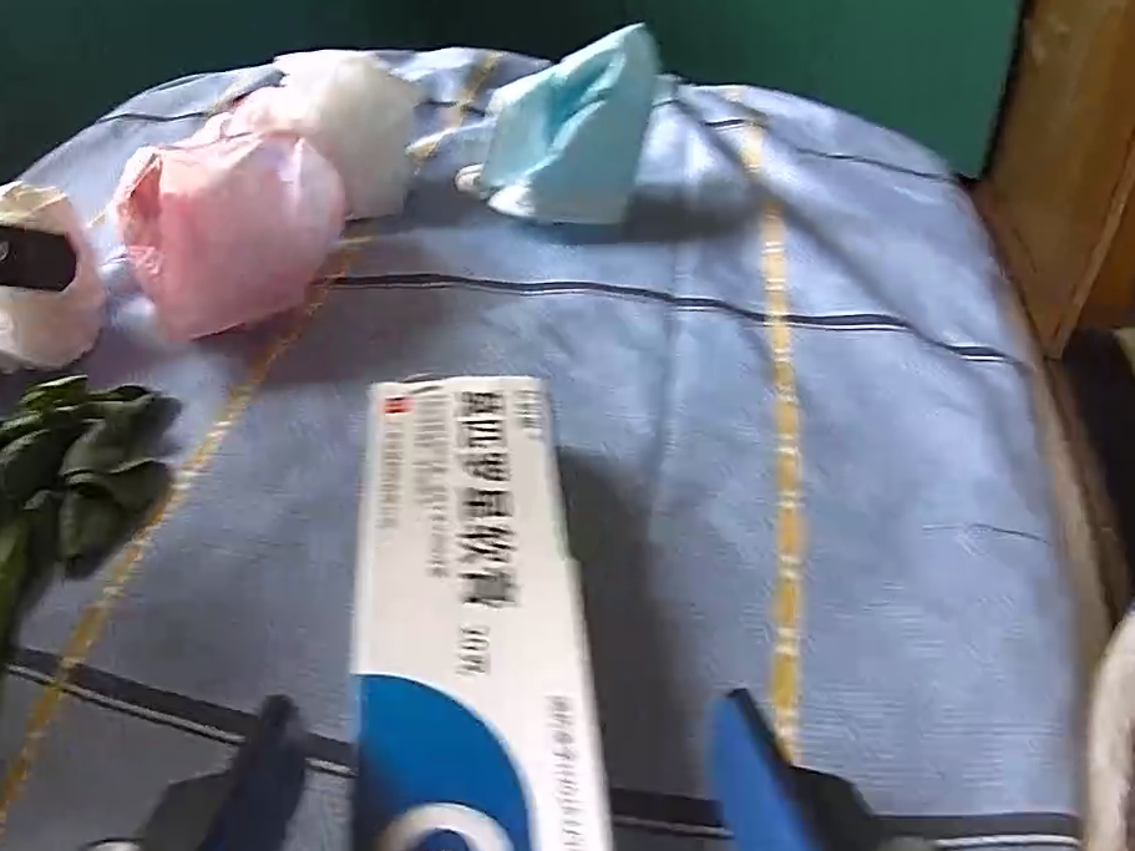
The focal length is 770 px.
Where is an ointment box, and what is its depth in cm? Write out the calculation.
Pixel: (474, 687)
Edges: (354, 695), (593, 695)
Size in pixels = 593 - 354 = 239 px
True size: about 4.1 cm
Distance = focal length * true size / size in pixels = 770 * 4.1 / 239 = 13.2 cm
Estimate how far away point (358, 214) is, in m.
0.284
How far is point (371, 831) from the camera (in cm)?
11.2
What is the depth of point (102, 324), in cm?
25.3
